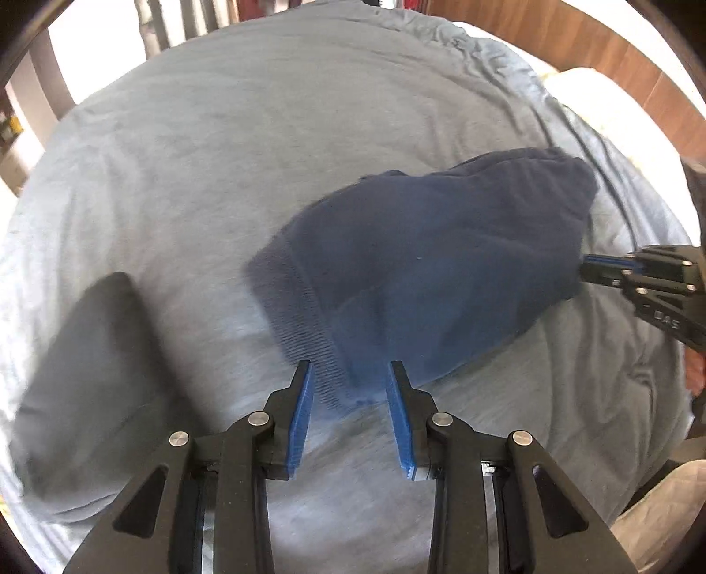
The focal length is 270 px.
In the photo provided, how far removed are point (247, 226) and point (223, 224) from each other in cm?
2.5

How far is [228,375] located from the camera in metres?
0.175

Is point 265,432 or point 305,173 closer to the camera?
point 265,432

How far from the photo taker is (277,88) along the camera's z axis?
0.325 metres

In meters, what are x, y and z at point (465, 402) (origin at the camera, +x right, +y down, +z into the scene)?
(0.082, 0.072, 0.173)

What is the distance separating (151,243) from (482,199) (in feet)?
0.997

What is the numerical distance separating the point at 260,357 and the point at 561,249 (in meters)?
0.257

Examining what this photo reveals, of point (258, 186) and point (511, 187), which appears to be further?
point (258, 186)

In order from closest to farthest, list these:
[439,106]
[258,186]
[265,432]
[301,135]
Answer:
[265,432], [258,186], [301,135], [439,106]

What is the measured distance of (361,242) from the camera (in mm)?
169

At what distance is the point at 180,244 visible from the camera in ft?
0.693

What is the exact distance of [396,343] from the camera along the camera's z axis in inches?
5.98

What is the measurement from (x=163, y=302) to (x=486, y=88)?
63.5 centimetres

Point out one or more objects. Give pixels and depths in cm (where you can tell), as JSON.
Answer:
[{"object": "wooden headboard", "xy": [595, 53]}, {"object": "pants", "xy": [304, 317], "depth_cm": 15.8}]

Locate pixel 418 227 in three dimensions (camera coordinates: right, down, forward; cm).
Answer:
(4.5, -4.9, 17.1)

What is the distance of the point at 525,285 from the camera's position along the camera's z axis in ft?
0.562

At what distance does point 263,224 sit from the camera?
0.222 meters

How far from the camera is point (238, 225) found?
0.723ft
